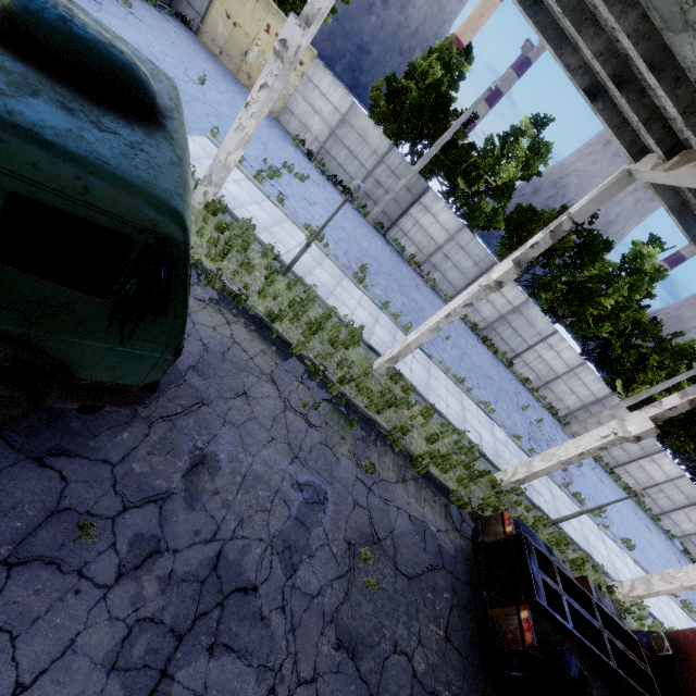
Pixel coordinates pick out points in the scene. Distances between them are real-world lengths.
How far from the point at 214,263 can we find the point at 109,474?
548cm

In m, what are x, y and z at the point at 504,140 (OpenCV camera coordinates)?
(9.50, -12.61, 21.19)

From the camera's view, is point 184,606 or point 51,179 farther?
point 184,606

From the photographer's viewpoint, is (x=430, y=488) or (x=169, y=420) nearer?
(x=169, y=420)

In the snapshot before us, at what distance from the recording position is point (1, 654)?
10.4ft

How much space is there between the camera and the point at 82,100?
254 centimetres

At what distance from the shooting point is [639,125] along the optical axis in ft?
20.0

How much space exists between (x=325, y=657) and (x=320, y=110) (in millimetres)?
22890

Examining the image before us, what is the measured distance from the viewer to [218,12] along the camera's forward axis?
60.4 feet

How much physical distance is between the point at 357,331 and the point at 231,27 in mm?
19396

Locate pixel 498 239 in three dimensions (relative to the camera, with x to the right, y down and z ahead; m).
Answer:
(33.65, -24.18, 77.75)

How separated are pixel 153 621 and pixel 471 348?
62.0ft

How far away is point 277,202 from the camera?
13.0m

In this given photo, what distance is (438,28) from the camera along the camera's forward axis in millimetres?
70125

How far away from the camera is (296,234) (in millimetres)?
12875

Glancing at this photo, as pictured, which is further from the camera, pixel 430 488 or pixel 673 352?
pixel 673 352

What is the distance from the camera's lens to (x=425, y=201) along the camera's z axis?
2041cm

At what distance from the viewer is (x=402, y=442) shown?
9.39 meters

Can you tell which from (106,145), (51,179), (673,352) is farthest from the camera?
(673,352)

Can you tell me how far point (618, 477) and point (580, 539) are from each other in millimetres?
15182

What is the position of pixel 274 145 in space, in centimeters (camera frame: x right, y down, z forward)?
(-365, -1007, 1728)

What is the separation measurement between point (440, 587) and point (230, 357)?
6.52 m

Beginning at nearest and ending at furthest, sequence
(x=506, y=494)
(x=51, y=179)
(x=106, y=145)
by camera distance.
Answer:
(x=51, y=179), (x=106, y=145), (x=506, y=494)
